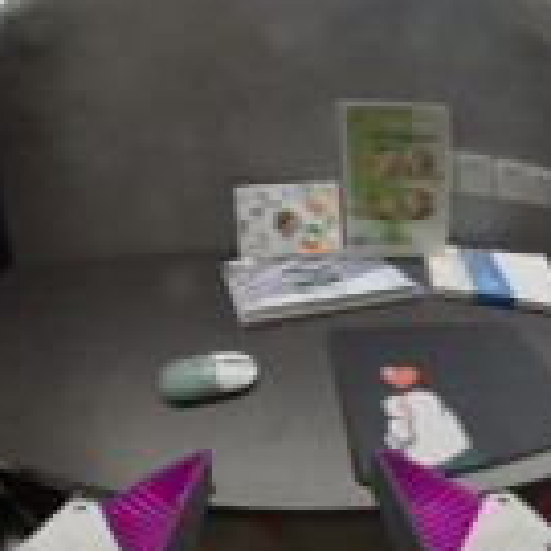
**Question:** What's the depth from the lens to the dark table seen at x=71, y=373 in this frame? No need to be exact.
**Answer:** ~40 cm

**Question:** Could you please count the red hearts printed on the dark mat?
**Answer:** There is one red heart on the mat.

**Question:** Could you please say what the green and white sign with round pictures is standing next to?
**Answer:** A white card with colourful drawings

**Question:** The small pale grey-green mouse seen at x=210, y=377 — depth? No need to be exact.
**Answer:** ~36 cm

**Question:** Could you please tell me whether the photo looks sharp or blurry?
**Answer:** The photo looks rather blurry, with little fine detail.

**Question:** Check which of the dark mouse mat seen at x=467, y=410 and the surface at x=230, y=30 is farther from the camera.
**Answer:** the surface at x=230, y=30

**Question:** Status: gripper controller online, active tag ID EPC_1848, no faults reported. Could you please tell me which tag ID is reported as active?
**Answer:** EPC_1848

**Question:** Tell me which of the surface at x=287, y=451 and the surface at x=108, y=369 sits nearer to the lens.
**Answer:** the surface at x=287, y=451

